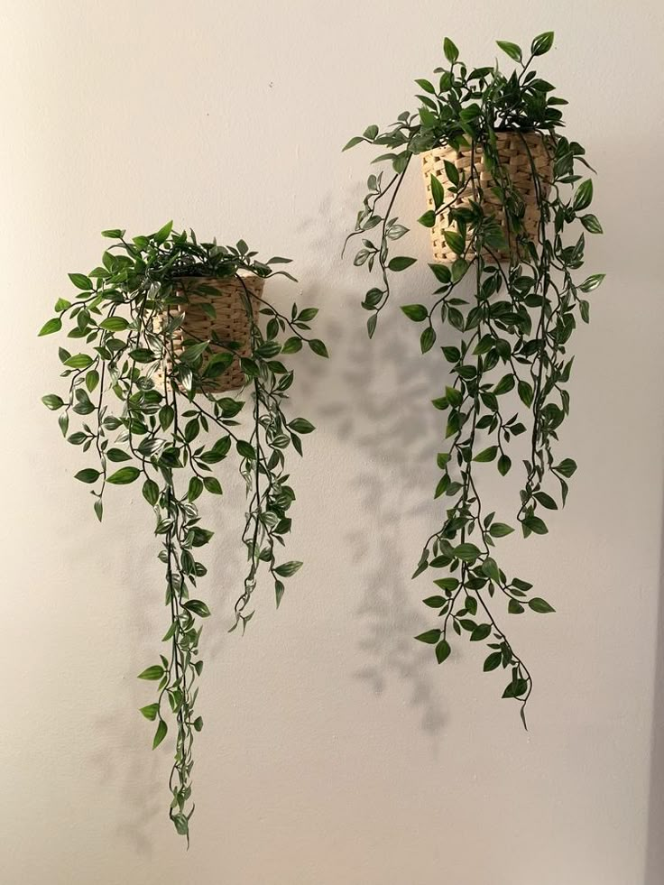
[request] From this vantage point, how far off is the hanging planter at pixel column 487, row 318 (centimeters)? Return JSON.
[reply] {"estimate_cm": 111.3}
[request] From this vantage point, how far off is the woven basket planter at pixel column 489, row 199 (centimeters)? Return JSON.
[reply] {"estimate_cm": 108.3}
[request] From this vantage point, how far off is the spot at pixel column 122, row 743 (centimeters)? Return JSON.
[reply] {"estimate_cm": 130.7}
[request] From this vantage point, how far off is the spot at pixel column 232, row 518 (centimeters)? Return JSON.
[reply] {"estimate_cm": 127.1}
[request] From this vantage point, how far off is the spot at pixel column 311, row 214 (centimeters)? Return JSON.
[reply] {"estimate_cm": 123.5}
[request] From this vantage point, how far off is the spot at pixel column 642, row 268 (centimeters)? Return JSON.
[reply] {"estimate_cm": 121.2}
